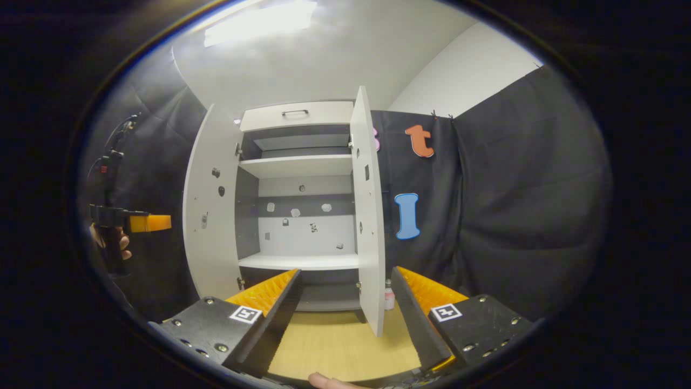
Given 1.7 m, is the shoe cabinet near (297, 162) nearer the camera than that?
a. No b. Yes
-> b
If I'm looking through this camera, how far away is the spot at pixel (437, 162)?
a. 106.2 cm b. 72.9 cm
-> a
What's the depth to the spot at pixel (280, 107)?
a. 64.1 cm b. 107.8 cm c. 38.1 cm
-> a
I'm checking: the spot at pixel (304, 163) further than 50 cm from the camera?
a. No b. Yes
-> b
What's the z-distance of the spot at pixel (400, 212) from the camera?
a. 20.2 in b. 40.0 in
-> b
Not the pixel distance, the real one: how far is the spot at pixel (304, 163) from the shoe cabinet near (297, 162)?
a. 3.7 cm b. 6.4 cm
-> a
